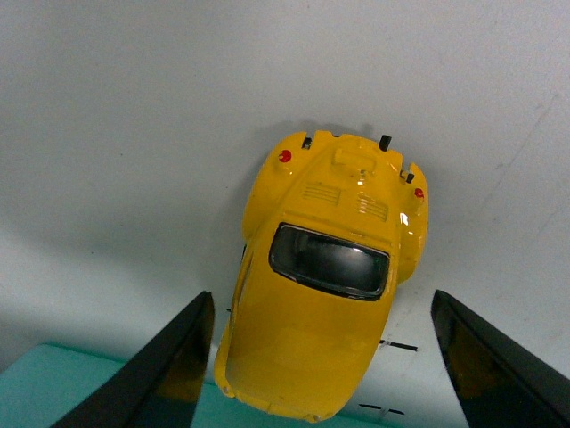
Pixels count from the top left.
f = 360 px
In the wrist camera frame, the gripper points at the yellow beetle toy by going up.
